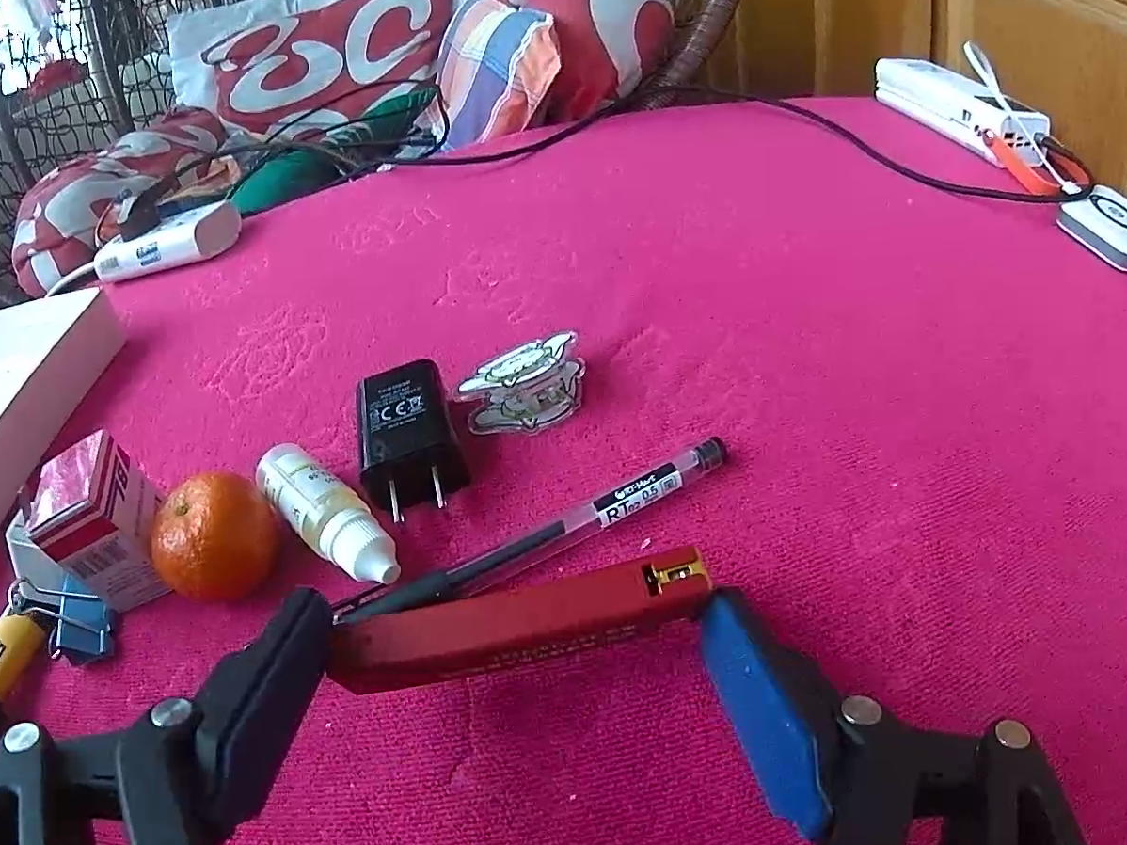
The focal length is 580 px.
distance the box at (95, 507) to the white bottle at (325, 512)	7.1 centimetres.
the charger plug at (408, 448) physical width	2.8 centimetres.
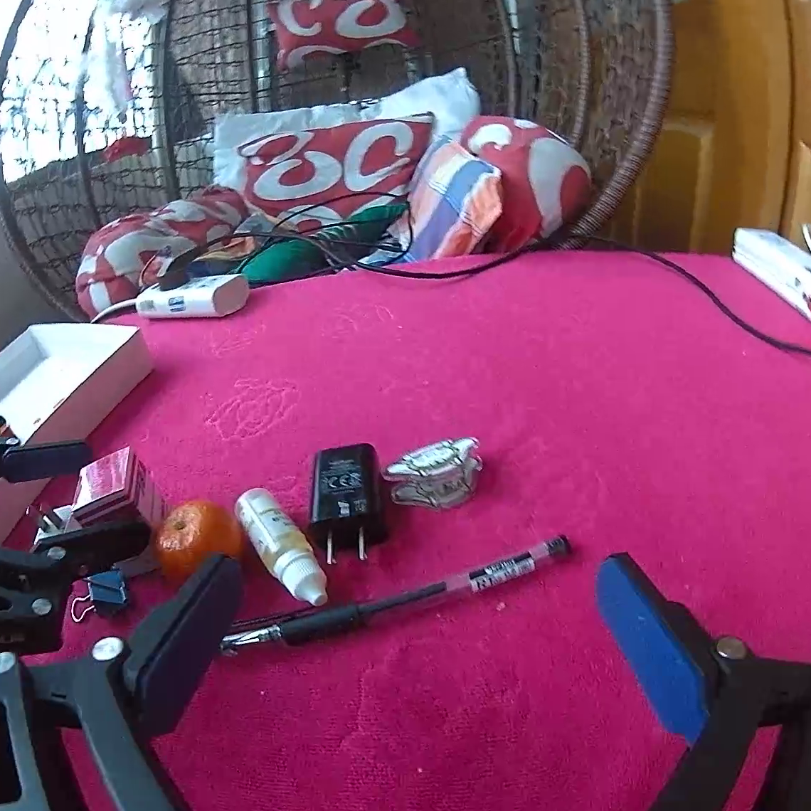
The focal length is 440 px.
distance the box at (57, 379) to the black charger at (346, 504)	37.7 centimetres.
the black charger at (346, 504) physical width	2.9 centimetres.
